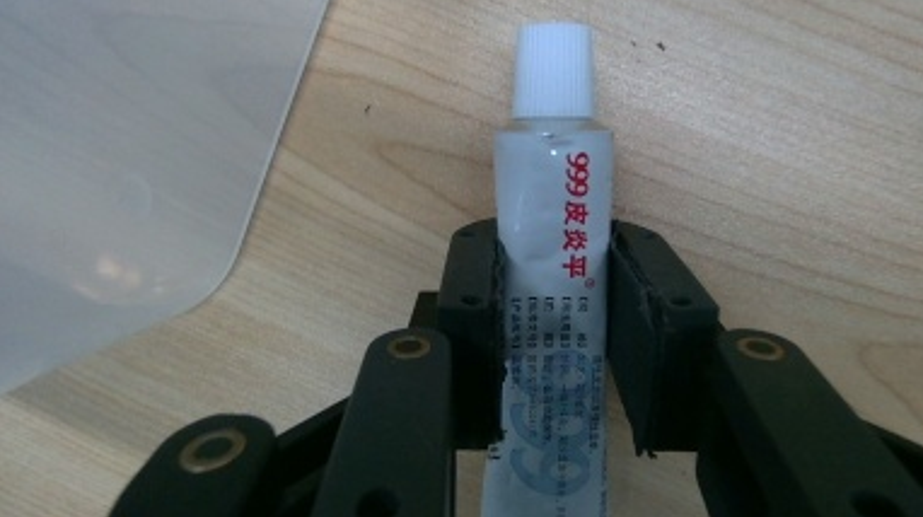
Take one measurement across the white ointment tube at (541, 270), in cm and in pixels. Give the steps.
True size: about 1.6 cm
Opposite edges: (504, 270), (608, 272)
Apparent size = sqrt((608 - 504)^2 + (272 - 270)^2) = 104 px
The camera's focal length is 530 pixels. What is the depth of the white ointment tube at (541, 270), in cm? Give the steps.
Distance = focal length * true size / apparent size = 530 * 1.6 / 104 = 8.2 cm
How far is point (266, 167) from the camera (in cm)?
11.5
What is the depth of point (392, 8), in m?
0.109
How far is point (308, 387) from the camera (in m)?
0.121
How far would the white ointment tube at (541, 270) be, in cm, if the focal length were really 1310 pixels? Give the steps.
Distance = focal length * true size / apparent size = 1310 * 1.6 / 104 = 20.2 cm
